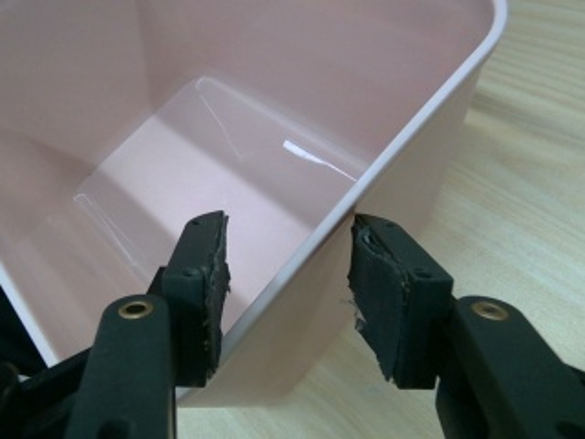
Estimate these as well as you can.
What's the distance from my viewpoint to point 233,187 (mm)? A rough figure will do. 251 mm
How far is point 132,61 from where the picture was taken (mm)? A rough figure will do. 254 mm
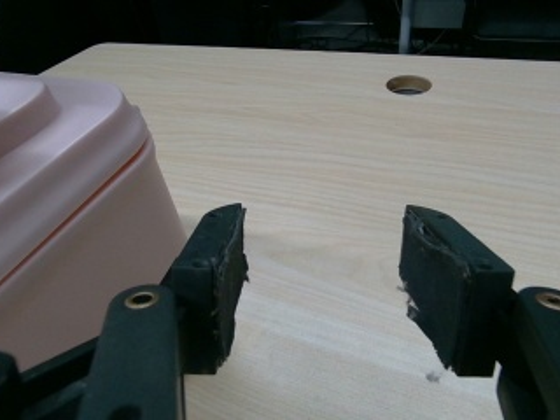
What's the distance from my viewpoint to point 107,286 (mm)? A rough figure will do. 138 mm
How far is point 552,112 from where the picture was taken (mm)? A rough figure will do. 349 mm
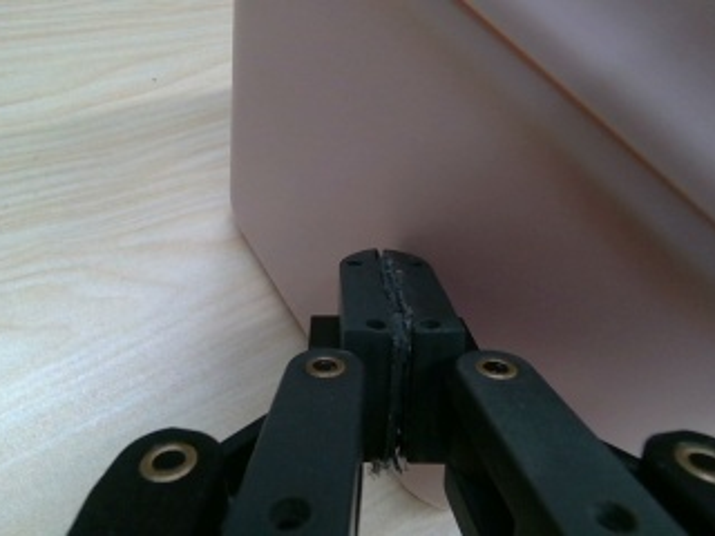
What's the distance from my viewpoint to point 642,338 (mm)? A rough figure will do. 73 mm
How far is point 284,340 from where the picture was taken (mm)? A rough figure will do. 173 mm
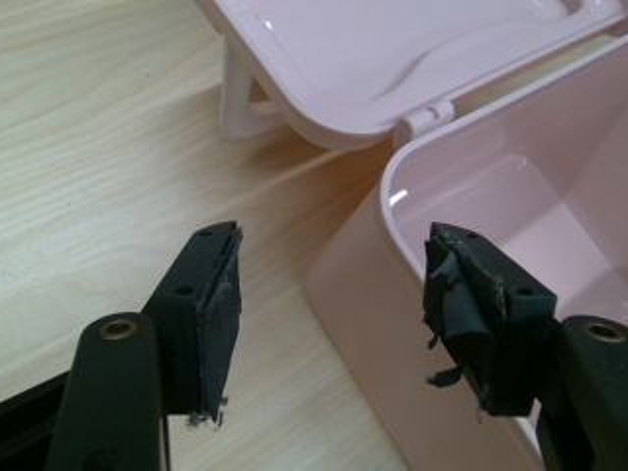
What's the distance from my viewpoint to point 42,281 (mm)? A rough figure will do. 215 mm
How far is point 177,277 from where the picture was taken (mm)? A rough figure will do. 77 mm
